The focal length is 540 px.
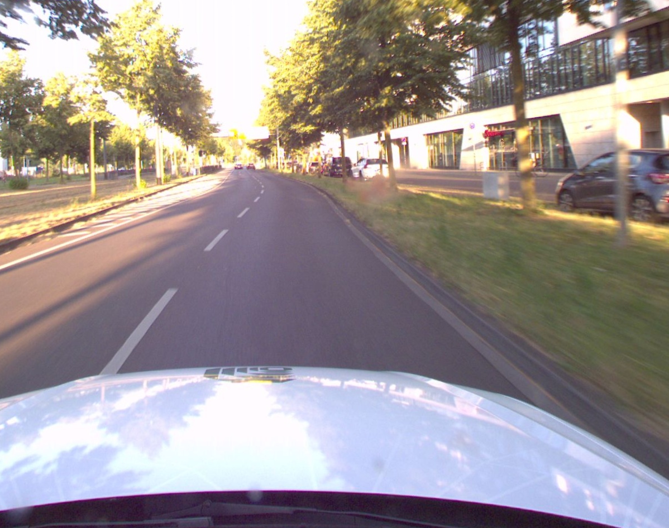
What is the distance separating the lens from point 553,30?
43.9ft

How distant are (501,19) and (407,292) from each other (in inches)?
302

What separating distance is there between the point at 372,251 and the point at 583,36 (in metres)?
24.2

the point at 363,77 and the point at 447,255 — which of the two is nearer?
the point at 447,255

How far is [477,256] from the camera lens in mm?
7048

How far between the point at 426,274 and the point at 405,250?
5.18 ft

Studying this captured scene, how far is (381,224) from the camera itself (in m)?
10.7

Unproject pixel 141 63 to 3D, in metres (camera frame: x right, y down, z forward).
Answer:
(-10.56, -10.65, 26.98)

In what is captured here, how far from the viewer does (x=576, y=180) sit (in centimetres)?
1367

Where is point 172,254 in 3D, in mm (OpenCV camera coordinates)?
(-2683, -145, 8677)

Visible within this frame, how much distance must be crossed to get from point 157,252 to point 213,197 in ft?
44.3

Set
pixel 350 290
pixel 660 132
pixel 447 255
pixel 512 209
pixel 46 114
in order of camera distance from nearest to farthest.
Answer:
pixel 350 290 → pixel 447 255 → pixel 512 209 → pixel 660 132 → pixel 46 114

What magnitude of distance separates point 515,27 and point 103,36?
10106 millimetres

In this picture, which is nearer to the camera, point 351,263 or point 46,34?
point 351,263

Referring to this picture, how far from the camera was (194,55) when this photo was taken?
97.5 ft

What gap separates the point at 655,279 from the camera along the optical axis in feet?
17.2

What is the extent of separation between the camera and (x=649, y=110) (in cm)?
2926

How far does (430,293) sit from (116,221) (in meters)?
9.95

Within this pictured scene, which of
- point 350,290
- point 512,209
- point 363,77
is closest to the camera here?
point 350,290

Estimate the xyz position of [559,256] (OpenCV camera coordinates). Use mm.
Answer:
(2636, -155, 7247)

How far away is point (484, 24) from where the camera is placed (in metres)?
13.4

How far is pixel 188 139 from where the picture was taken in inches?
2162

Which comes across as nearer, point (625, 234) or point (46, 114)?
point (625, 234)
